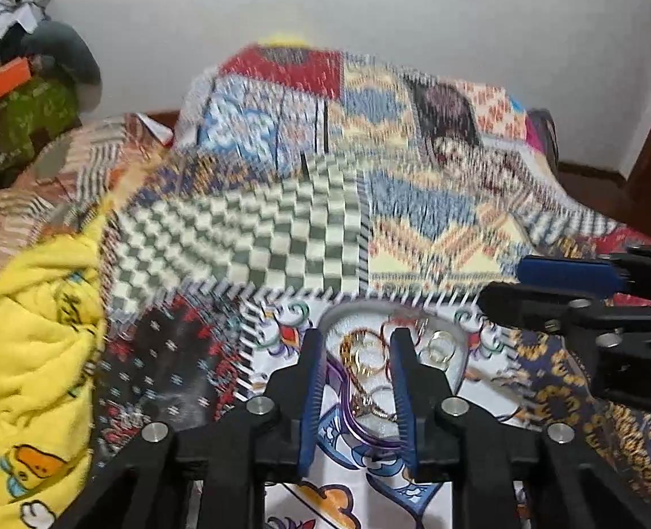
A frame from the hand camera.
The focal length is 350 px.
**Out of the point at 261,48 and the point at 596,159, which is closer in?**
the point at 261,48

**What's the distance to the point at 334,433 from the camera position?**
19 centimeters

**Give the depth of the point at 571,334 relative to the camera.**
9 centimeters

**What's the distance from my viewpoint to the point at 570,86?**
127 centimeters

